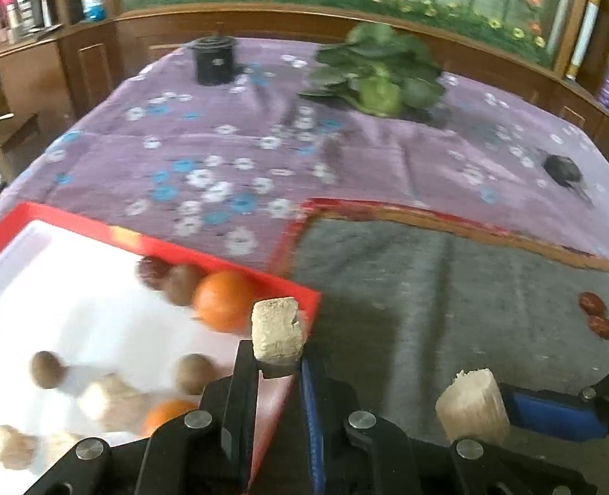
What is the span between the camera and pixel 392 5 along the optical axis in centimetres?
104.6

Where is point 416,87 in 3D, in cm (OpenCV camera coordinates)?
(12.9, -18.2, 35.7)

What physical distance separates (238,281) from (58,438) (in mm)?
128

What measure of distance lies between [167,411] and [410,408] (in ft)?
0.42

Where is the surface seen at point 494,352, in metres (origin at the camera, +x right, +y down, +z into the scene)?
(0.131, 0.069, 0.209)

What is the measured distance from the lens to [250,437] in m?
0.07

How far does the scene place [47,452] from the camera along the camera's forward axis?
127 millimetres

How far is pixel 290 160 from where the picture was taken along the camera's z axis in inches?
13.02

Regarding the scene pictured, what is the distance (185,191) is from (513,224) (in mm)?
302

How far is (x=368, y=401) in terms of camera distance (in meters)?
0.18

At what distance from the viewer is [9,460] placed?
0.10 metres

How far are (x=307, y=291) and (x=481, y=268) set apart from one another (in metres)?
0.15

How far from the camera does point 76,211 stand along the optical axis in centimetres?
26.5

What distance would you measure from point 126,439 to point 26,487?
0.238 feet

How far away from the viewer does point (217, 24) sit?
108.0 centimetres

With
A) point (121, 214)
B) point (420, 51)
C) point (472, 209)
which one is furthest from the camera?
point (420, 51)

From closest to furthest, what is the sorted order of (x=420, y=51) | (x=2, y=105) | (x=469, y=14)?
(x=420, y=51) → (x=469, y=14) → (x=2, y=105)

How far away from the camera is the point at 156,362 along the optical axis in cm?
17.7

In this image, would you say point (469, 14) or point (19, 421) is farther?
point (469, 14)

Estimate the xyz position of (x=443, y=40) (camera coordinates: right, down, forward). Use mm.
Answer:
(520, -761, 1062)

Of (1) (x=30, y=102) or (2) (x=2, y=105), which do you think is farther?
(2) (x=2, y=105)

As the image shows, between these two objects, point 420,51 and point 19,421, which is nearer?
point 19,421

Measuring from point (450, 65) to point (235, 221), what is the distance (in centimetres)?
125.7
